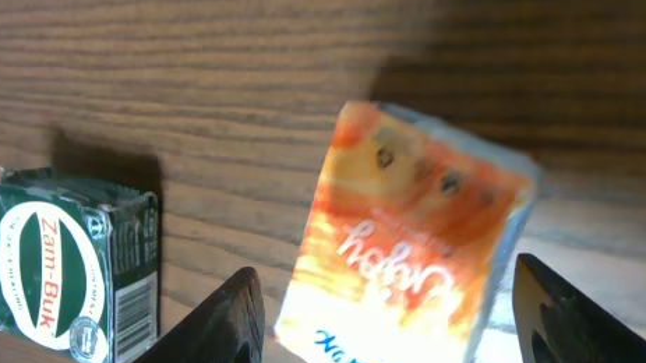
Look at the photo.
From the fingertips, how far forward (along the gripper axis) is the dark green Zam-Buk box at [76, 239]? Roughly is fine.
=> approximately 0.06 m
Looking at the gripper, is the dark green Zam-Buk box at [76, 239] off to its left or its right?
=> left
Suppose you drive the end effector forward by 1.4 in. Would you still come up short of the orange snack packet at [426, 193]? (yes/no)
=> no
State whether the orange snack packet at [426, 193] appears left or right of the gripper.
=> right
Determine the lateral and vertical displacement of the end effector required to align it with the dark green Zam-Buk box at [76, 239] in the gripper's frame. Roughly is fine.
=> left: 0.11 m, down: 0.03 m
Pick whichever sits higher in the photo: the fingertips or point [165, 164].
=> point [165, 164]
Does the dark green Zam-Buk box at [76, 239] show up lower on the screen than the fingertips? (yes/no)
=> no
